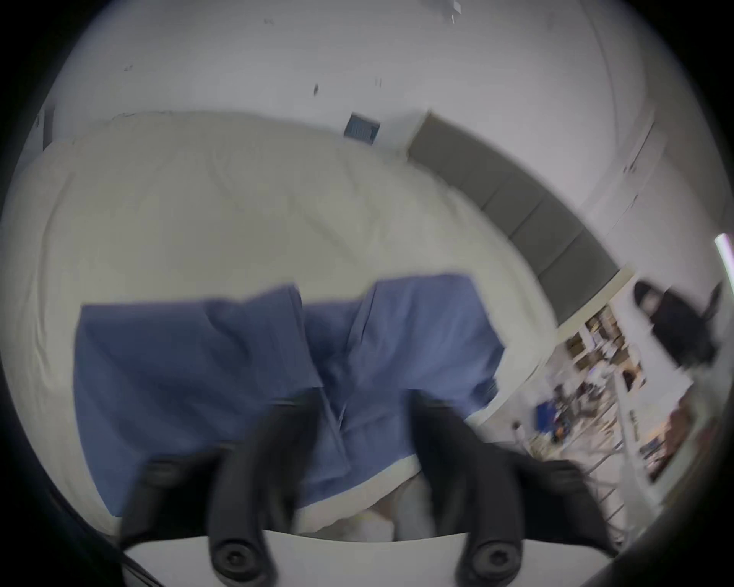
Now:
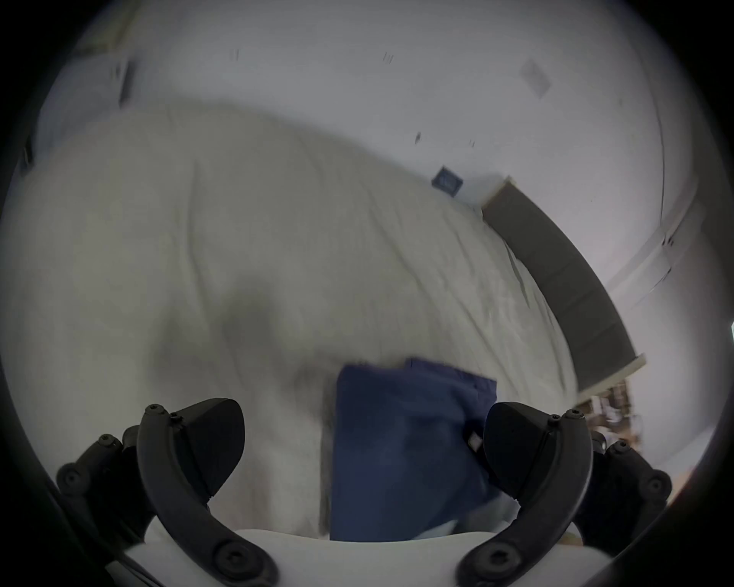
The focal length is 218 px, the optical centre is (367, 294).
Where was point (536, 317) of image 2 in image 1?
[477, 240]
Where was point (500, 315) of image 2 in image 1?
[398, 230]
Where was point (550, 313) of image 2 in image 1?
[498, 235]
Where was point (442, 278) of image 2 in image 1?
[285, 194]
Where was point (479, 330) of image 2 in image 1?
[342, 244]
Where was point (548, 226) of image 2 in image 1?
[477, 145]
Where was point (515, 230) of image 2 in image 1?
[443, 159]
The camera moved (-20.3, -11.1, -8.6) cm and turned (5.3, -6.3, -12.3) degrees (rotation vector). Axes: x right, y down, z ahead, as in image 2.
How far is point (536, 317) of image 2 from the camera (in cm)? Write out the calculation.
Match in image 1: (477, 240)
Lens distortion: too large to triangulate
Depth by eye ≈ 63.0 cm
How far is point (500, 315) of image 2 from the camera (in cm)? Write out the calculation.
Match in image 1: (398, 230)
Lens distortion: too large to triangulate
Depth by eye ≈ 46.1 cm
